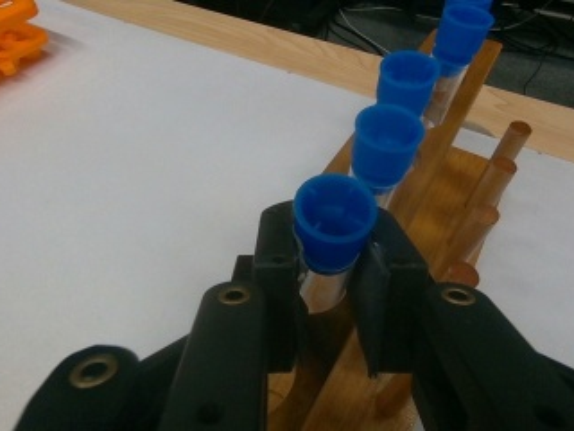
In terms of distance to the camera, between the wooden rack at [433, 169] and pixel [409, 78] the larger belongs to the wooden rack at [433, 169].
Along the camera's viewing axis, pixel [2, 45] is 13 inches out.
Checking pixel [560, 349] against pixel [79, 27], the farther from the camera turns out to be pixel [79, 27].
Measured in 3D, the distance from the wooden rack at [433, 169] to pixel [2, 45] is 15 inches.
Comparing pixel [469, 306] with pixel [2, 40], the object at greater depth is pixel [2, 40].
